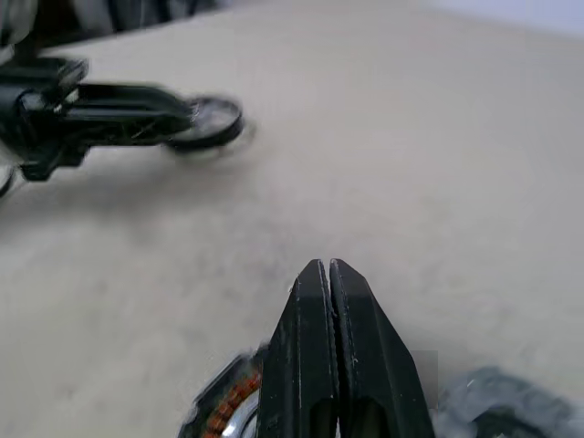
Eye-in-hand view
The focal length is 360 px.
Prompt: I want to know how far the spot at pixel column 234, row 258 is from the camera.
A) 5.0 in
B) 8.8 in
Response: B

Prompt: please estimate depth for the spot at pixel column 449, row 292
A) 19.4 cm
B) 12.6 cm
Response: A

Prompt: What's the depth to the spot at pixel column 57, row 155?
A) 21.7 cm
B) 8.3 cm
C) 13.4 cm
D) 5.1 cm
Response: A

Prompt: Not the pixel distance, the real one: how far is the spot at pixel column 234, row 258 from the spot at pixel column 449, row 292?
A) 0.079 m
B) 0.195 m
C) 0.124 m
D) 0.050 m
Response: C

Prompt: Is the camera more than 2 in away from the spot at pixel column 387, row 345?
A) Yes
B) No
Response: A

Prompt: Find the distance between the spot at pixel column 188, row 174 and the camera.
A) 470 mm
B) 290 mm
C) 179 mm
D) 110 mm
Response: B

